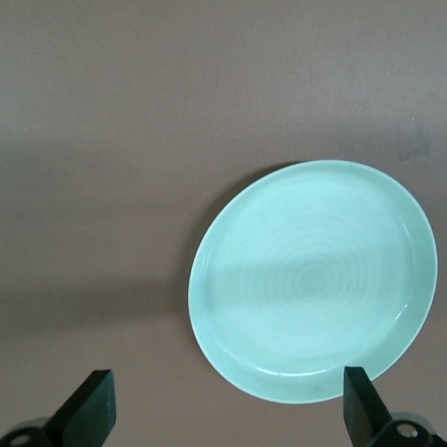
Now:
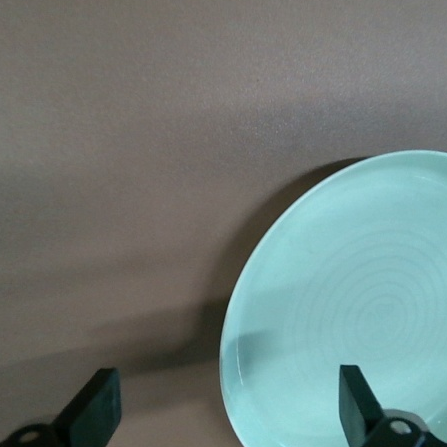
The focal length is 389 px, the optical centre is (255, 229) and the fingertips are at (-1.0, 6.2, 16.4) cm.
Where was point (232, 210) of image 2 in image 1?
[211, 185]
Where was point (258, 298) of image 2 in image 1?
[221, 250]
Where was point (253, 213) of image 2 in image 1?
[225, 189]
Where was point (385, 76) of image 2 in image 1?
[331, 106]
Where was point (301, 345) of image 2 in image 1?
[251, 290]
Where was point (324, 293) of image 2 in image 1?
[271, 254]
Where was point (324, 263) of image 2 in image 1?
[273, 232]
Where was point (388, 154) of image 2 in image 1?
[323, 161]
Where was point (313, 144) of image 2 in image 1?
[273, 147]
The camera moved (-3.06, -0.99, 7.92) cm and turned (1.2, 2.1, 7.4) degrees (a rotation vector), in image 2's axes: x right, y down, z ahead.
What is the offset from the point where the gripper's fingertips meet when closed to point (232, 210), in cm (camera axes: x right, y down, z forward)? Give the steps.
Match in image 1: (211, 185)
Lens distortion: small
Corrected for the turn = (211, 185) rotated by (-1.2, -2.1, -7.4) degrees = (192, 200)
Disparity in x = 192 - 232 = -40 px
Pixels from centre = 192 - 255 = -63 px
Depth = (focal length * move right - pixels from centre * move ahead) / disparity = (389 * (-3.06) - (-63) * 7.92) / (-40) = (-1190.34 - (-498.96)) / (-40) = -691.38 / (-40) = 17.3 cm
Right of the camera = (x - centre x) * depth / focal length = (232 - 255) * 17.3 / 389 = -1.0 cm
Down from the camera = (y - centre y) * depth / focal length = (210 - 229) * 17.3 / 389 = -0.8 cm
Offset = (right, down, depth) - fingertips = (-1.0, -0.8, 17.3) - (-1.0, 6.2, 16.4) = (0.0, -7.0, 0.9) cm
Would closing now pinch that exact spot? no
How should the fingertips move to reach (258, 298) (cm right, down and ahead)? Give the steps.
Match in image 1: (221, 250)
Lens distortion: small
Corrected for the turn = (221, 250) rotated by (-1.2, -2.1, -7.4) degrees = (210, 263)
Disparity in x = 210 - 258 = -48 px
Pixels from centre = 210 - 255 = -45 px
Depth = (focal length * move right - pixels from centre * move ahead) / disparity = (389 * (-3.06) - (-45) * 7.92) / (-48) = (-1190.34 - (-356.4)) / (-48) = -833.94 / (-48) = 17.4 cm
Right of the camera = (x - centre x) * depth / focal length = (258 - 255) * 17.4 / 389 = 0.1 cm
Down from the camera = (y - centre y) * depth / focal length = (298 - 229) * 17.4 / 389 = 3.1 cm
Offset = (right, down, depth) - fingertips = (0.1, 3.1, 17.4) - (-1.0, 6.2, 16.4) = (1.1, -3.1, 1.0) cm
Would closing now pinch that exact spot? no
